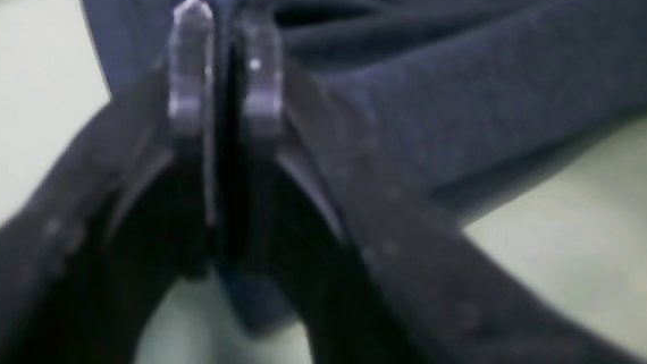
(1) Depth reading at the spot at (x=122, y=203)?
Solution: about 7.5 cm
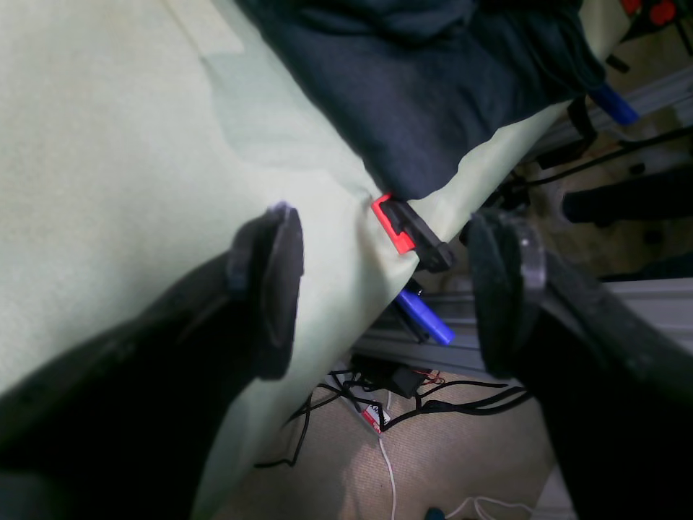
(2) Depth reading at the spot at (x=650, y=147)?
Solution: about 80.8 cm
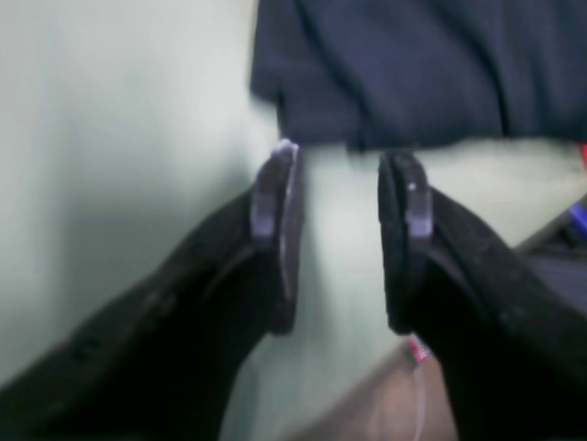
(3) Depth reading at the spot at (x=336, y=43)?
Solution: about 19.8 cm
